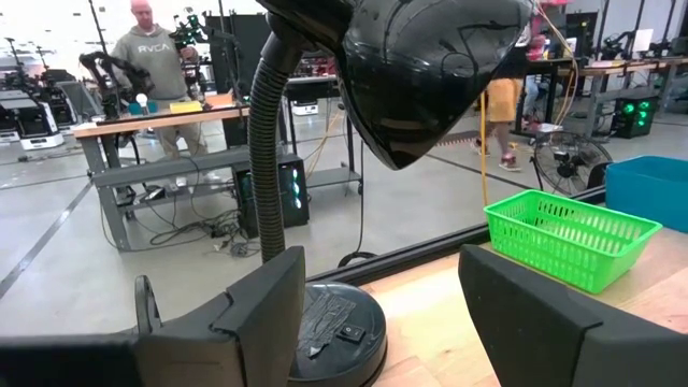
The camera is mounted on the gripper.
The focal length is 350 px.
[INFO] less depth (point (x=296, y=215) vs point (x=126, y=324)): point (x=126, y=324)
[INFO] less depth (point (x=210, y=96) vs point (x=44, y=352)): point (x=44, y=352)
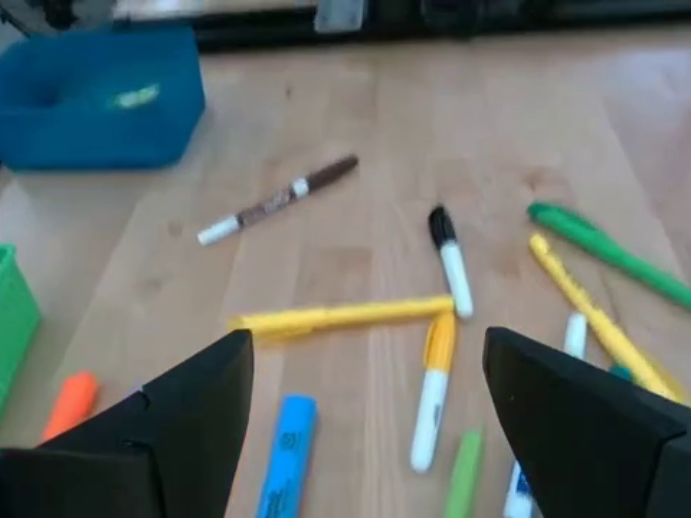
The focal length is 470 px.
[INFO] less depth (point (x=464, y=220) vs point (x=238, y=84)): point (x=464, y=220)
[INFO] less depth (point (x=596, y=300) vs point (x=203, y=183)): point (x=596, y=300)
